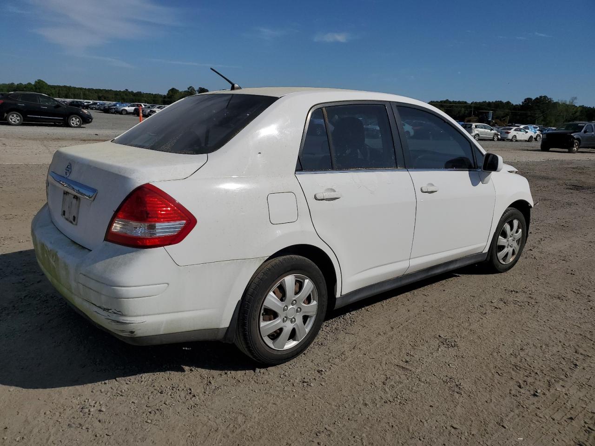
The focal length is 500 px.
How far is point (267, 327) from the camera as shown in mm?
3014

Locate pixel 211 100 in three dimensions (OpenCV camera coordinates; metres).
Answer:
(-0.64, -0.91, 3.69)

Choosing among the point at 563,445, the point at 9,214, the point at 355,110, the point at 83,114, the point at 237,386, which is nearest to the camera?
the point at 563,445

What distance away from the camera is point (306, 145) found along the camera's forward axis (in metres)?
3.22

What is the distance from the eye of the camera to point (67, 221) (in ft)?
10.1

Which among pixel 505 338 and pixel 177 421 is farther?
pixel 505 338

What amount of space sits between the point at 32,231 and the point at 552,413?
3.42 metres

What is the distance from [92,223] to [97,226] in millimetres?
71

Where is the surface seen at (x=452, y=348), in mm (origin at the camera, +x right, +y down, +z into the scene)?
(1084, 881, 3504)

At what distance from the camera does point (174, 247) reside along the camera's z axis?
2.57 m

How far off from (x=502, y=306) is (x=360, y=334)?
4.76ft

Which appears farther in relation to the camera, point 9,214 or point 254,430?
point 9,214

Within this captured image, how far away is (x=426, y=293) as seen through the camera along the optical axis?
457 centimetres

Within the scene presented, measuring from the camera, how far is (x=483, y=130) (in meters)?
39.9

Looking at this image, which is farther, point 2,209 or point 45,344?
point 2,209

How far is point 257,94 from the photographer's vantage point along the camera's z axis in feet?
11.5

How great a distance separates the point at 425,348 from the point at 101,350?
7.18ft

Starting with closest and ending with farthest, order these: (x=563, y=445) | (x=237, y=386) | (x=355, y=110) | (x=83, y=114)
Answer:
(x=563, y=445), (x=237, y=386), (x=355, y=110), (x=83, y=114)

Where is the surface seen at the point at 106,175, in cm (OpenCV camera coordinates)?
(-106, -26, 276)

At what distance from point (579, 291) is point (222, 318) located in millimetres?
3596

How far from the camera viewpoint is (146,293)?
2.54m

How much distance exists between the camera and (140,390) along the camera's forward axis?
286 cm

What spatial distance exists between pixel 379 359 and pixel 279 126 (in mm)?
1655
